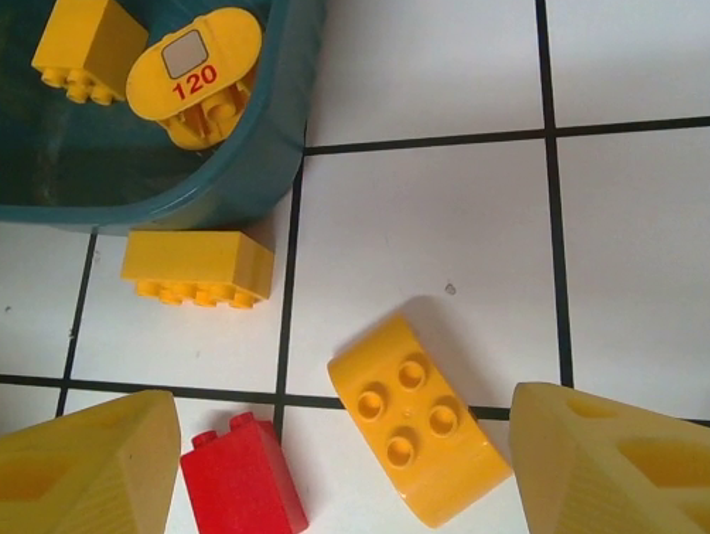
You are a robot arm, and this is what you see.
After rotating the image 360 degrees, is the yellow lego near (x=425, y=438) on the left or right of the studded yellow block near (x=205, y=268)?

right

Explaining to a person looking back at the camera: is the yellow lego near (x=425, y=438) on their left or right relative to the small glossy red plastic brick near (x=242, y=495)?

left

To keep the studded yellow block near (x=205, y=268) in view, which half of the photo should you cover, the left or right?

right

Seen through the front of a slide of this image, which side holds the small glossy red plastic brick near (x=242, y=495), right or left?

left

